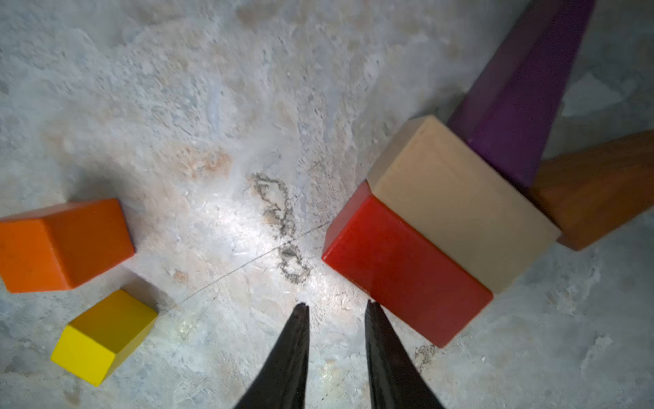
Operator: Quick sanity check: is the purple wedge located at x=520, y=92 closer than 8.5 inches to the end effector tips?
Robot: Yes.
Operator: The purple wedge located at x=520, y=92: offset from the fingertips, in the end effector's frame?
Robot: 2.3 inches right / 3.3 inches up / 0.7 inches forward.
